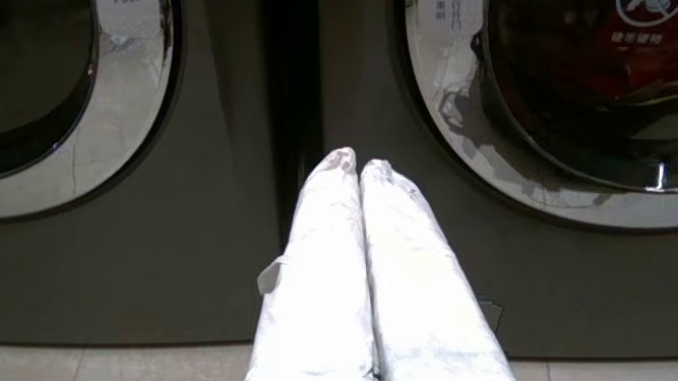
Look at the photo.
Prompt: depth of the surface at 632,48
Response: 59.3 cm.

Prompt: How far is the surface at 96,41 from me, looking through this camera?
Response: 58.9 cm.

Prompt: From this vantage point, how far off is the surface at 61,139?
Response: 66.3 cm.

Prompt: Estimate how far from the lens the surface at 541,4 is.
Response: 56.3 cm.

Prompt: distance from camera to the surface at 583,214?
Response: 71.1 cm.

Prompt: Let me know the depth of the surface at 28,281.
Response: 83.8 cm.

